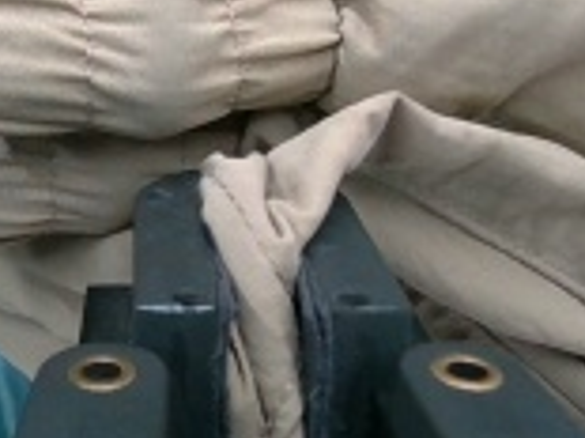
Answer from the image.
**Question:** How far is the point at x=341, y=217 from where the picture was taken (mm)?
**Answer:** 97

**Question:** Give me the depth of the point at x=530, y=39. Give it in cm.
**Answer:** 11.2

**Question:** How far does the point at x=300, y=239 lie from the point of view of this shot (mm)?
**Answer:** 91

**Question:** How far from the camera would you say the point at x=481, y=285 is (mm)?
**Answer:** 118

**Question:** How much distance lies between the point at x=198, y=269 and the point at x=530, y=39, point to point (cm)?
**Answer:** 5.7

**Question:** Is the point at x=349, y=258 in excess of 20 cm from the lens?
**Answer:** No

